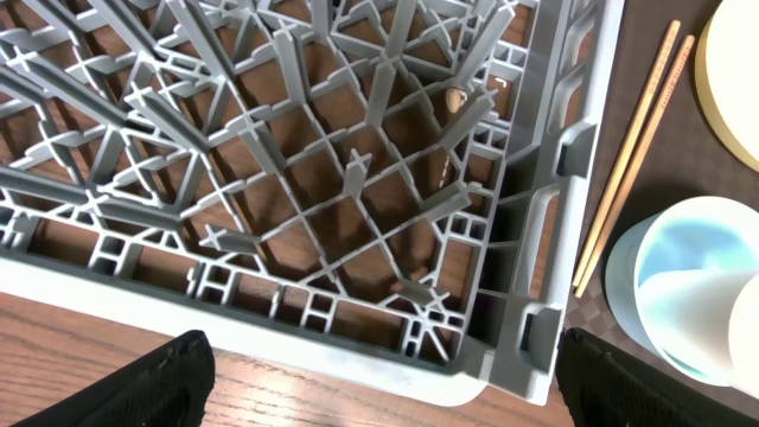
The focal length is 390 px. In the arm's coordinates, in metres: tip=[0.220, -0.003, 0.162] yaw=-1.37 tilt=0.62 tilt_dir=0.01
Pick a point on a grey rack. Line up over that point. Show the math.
Grey rack: pixel (536, 142)
Where the gripper would land: (347, 300)
Offset right in the image ≈ 0.114 m
Offset up in the image ≈ 0.101 m
Image right, in the arm's axes = (cos(yaw), sin(yaw)) = (cos(-1.37), sin(-1.37)) = (0.199, -0.980)
Image up, in the arm's axes = (-sin(yaw), cos(yaw)) = (0.980, 0.199)
Move = offset right * image right + offset up * image up = 0.114 * (0.199, -0.980) + 0.101 * (0.980, 0.199) = (0.122, -0.092) m
New position = tip + move = (0.220, -0.003) + (0.122, -0.092) = (0.342, -0.095) m
Distance to move = sqrt(0.122^2 + (-0.092)^2) = 0.153 m
Already lined up (within 0.02 m)? 0.153 >= 0.02, so no
